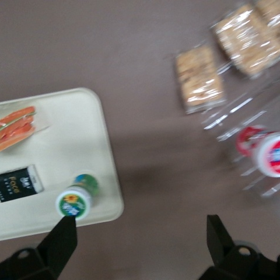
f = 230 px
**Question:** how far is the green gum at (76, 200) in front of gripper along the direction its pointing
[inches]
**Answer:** 7.8 inches.

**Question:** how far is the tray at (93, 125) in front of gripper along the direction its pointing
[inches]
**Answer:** 10.7 inches.

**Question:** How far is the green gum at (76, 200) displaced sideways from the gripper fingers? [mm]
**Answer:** Left: 123 millimetres.

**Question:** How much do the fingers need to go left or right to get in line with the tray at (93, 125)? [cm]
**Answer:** Left: 11.0 centimetres.

